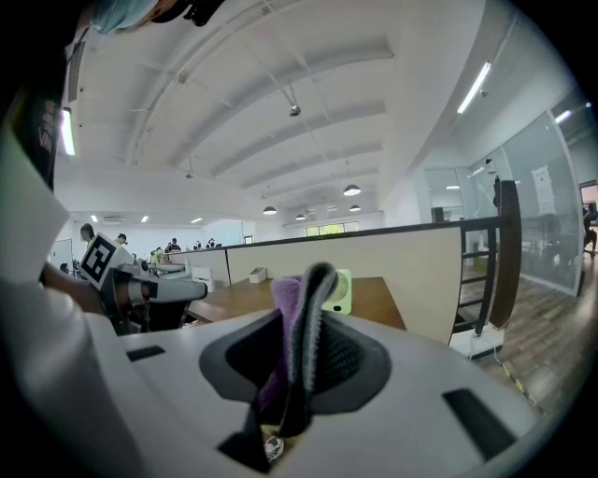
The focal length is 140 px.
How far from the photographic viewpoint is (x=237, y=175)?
4717 mm

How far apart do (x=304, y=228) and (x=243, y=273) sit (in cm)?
560.8

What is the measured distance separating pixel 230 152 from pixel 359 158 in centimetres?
415.9

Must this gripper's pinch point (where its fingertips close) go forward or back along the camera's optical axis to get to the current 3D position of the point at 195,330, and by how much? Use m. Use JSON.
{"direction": "back", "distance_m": 0.050}

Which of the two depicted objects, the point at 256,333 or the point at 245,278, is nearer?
the point at 256,333

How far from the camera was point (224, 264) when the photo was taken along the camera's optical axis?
1.271m

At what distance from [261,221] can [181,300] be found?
6.629m

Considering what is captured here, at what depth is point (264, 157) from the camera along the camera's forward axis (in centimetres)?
399.0

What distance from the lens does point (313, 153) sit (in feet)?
13.305

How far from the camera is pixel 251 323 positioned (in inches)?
2.90

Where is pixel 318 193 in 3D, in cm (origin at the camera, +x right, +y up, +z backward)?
(79.2, 211.3, -627.7)

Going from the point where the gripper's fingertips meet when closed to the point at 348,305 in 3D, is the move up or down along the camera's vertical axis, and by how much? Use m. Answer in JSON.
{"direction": "down", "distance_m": 0.172}

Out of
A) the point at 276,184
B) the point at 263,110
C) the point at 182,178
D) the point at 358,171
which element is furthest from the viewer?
the point at 276,184

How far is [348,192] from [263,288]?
415.9 cm

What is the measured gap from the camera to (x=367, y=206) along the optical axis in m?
5.934

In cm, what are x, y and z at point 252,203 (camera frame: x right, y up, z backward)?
(-222.5, 163.7, -618.3)

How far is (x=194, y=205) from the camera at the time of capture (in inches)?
173.54

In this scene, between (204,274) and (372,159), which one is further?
(372,159)

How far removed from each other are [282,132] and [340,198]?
4.040 meters

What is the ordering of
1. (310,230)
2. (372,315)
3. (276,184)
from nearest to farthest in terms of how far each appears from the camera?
1. (372,315)
2. (276,184)
3. (310,230)

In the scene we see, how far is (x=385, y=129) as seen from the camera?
9.575 ft

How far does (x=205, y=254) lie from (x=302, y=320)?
1.717 metres

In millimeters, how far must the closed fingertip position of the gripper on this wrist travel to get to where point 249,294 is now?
736

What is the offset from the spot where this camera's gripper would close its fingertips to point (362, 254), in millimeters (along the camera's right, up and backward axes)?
(374, -38, -697)

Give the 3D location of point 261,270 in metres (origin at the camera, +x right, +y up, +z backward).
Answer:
(-0.311, -0.242, -1.060)

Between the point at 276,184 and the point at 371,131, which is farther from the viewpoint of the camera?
the point at 276,184

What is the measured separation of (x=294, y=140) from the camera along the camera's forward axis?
3434 millimetres
